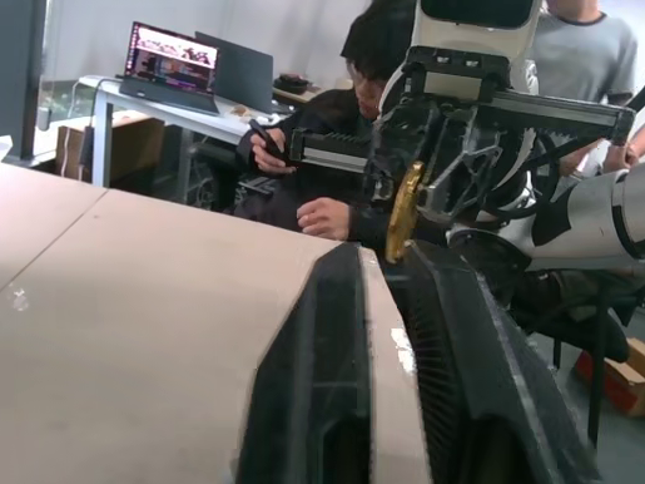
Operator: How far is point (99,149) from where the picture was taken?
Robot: 136.6 centimetres.
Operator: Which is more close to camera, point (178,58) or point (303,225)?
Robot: Point (303,225).
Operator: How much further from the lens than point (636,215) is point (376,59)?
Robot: 57.2 centimetres.
